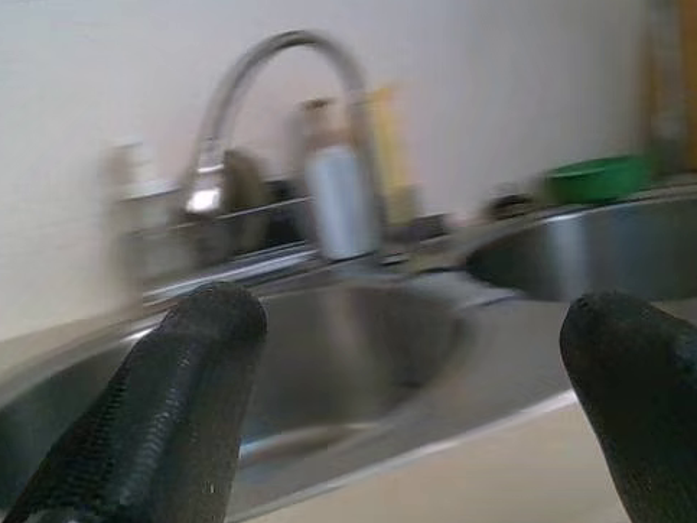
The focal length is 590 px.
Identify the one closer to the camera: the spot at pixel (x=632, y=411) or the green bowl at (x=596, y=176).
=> the spot at pixel (x=632, y=411)
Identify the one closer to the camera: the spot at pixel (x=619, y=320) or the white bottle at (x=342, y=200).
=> the spot at pixel (x=619, y=320)
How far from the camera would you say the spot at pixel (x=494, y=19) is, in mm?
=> 787 mm
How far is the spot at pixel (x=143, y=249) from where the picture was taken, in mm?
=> 648 mm
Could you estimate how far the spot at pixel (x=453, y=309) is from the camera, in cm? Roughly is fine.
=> 46 cm
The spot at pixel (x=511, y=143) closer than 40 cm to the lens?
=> no
